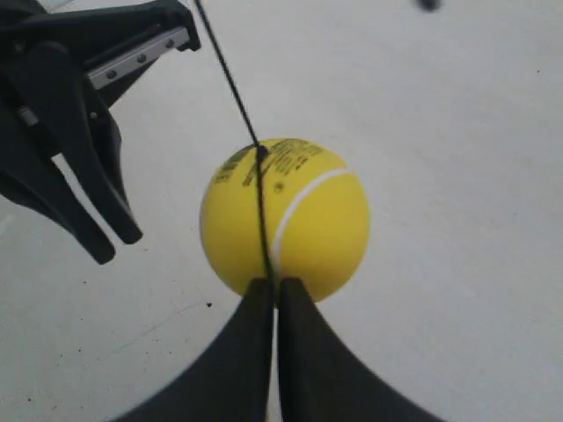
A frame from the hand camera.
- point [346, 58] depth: 47.1 cm
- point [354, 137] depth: 38.9 cm
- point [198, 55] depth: 54.8 cm
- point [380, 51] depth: 46.4 cm
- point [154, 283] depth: 33.7 cm
